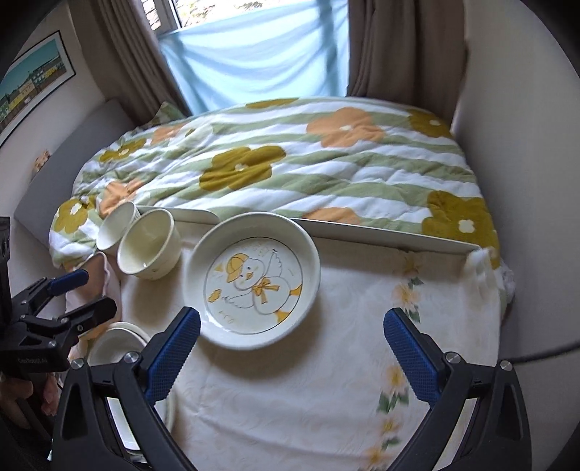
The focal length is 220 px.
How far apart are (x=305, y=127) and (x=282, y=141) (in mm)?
116

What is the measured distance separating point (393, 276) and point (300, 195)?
0.38 meters

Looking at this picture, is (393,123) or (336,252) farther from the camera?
(393,123)

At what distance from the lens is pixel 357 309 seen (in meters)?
0.24

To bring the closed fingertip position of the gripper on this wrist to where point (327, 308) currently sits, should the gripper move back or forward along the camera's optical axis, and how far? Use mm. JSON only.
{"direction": "forward", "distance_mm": 114}

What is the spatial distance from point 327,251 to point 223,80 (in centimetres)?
138.7

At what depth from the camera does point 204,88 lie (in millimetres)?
1109

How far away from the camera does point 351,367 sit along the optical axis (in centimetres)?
20.4

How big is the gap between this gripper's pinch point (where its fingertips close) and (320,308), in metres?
0.12

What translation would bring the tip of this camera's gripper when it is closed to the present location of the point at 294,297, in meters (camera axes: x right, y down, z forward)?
(0.004, 0.020, 0.122)

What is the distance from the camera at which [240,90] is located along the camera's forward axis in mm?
1107

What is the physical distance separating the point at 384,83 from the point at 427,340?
1.17 metres

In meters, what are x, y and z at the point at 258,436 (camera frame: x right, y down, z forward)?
(-0.035, 0.203, 0.174)

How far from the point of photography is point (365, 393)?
0.611 ft

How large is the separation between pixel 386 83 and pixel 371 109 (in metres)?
0.29

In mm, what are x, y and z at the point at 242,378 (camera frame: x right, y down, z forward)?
(-54, 145, 214)

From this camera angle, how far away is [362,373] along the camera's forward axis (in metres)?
0.20

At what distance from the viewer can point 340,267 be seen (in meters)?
0.27

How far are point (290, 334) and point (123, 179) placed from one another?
1064 mm

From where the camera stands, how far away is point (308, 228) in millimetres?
276

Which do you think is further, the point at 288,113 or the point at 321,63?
the point at 321,63

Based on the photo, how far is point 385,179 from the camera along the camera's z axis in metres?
0.58

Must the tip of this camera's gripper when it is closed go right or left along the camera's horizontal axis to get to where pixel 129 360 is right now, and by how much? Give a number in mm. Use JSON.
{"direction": "left", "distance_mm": 62}

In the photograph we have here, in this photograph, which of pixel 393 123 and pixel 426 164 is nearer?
pixel 426 164

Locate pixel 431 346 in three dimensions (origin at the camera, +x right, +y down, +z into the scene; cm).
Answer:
(5.7, 4.0, 7.0)

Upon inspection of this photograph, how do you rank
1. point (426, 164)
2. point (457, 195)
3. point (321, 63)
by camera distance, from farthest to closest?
point (321, 63) > point (426, 164) > point (457, 195)

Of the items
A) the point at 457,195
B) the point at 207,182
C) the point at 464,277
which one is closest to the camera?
the point at 464,277
